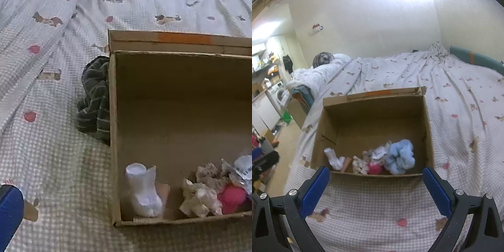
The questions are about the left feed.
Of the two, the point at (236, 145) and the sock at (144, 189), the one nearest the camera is the sock at (144, 189).
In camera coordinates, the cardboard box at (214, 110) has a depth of 0.398 meters.
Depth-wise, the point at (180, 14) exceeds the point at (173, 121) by 0.343 meters.
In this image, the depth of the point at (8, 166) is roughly 0.362 meters.
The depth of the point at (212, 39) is 0.482 meters.
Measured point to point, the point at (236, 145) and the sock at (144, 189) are 0.168 meters apart.
